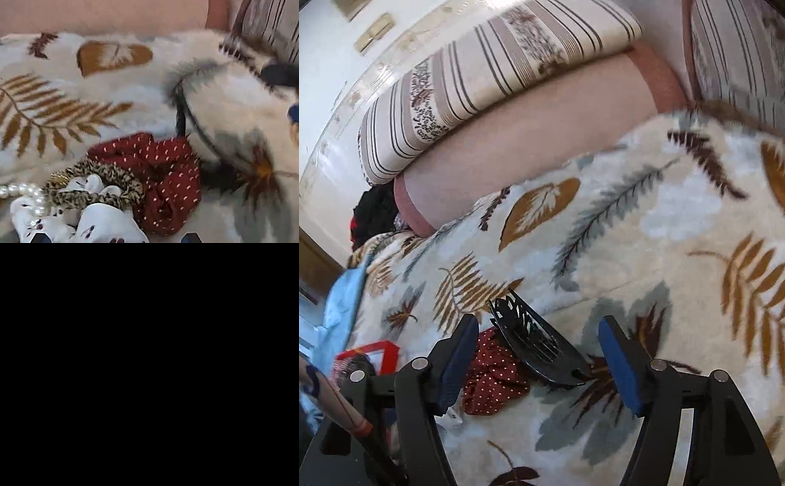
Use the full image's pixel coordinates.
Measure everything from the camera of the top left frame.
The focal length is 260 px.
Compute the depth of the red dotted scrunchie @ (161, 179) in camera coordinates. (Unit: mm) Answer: That's 190 mm.
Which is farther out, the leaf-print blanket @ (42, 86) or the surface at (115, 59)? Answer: The surface at (115, 59), I'd say.
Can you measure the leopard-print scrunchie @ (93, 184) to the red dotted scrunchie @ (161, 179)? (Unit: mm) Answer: ~53 mm
